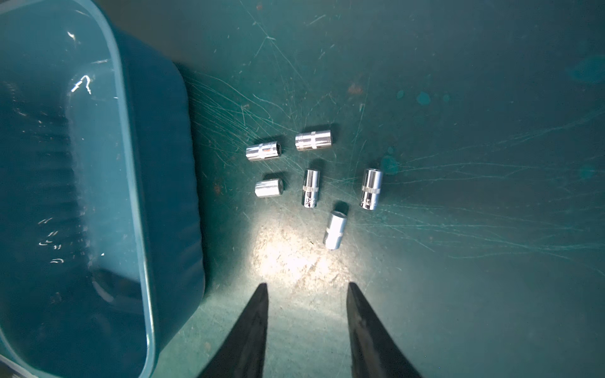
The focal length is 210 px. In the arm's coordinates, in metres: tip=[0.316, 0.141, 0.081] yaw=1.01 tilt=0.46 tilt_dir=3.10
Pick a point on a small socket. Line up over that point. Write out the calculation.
Small socket: pixel (312, 175)
Spot straight below the gripper: (324, 245)
Offset right in the picture ≈ -0.009 m
Offset up in the picture ≈ 0.051 m
Picture right, in the arm's axes = (cos(yaw), sin(yaw)) = (cos(1.01), sin(1.01)) = (0.532, 0.847)
Picture up, in the arm's axes = (-sin(yaw), cos(yaw)) = (-0.847, 0.532)
Move = offset right × picture right + offset up × picture up = -0.009 × (0.532, 0.847) + 0.051 × (-0.847, 0.532) = (-0.048, 0.020) m
Goal = tip + move = (0.316, 0.141) + (-0.048, 0.020) = (0.268, 0.161) m
Length of the move = √((-0.048)² + 0.020²) = 0.052 m
Lined up already (within 0.02 m)? 0.052 ≥ 0.02, so no
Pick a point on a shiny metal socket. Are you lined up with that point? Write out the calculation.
Shiny metal socket: pixel (372, 176)
Spot straight below the gripper: (324, 245)
Offset right in the picture ≈ 0.033 m
Offset up in the picture ≈ 0.051 m
Picture right, in the arm's axes = (cos(yaw), sin(yaw)) = (cos(1.01), sin(1.01)) = (0.532, 0.847)
Picture up, in the arm's axes = (-sin(yaw), cos(yaw)) = (-0.847, 0.532)
Move = offset right × picture right + offset up × picture up = 0.033 × (0.532, 0.847) + 0.051 × (-0.847, 0.532) = (-0.026, 0.055) m
Goal = tip + move = (0.316, 0.141) + (-0.026, 0.055) = (0.290, 0.196) m
Length of the move = √((-0.026)² + 0.055²) = 0.061 m
Lined up (within 0.02 m)? 0.061 ≥ 0.02, so no
